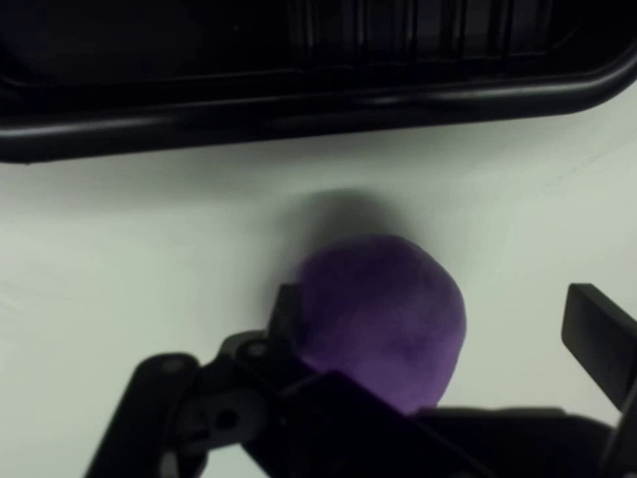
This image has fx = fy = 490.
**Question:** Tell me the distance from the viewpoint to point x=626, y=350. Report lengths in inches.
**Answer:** 4.9 inches

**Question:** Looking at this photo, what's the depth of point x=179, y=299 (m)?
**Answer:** 0.207 metres

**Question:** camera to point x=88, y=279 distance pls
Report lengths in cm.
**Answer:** 19.6 centimetres

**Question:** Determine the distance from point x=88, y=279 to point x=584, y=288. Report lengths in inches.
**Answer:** 7.1 inches

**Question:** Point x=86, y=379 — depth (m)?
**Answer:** 0.219 metres

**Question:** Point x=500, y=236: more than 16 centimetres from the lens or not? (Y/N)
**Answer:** Y

